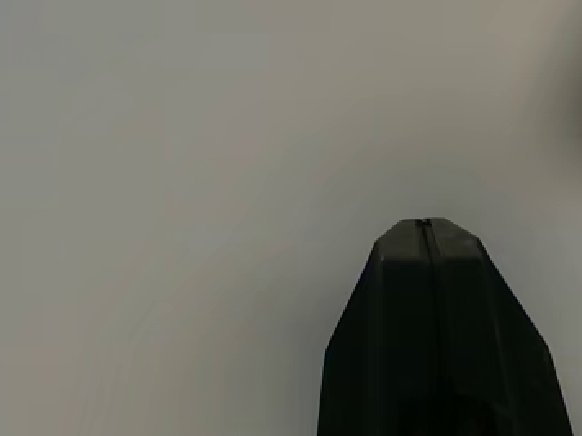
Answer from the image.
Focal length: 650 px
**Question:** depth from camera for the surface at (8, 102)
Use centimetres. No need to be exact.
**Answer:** 27 cm.

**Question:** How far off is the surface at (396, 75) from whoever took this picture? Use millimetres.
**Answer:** 205 mm.

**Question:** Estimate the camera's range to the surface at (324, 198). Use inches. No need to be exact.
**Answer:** 8 in.

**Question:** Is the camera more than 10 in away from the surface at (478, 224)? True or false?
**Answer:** False.

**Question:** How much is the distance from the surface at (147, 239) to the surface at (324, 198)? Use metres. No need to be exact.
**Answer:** 0.06 m.

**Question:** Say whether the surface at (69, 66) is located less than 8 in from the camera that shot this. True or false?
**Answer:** False.

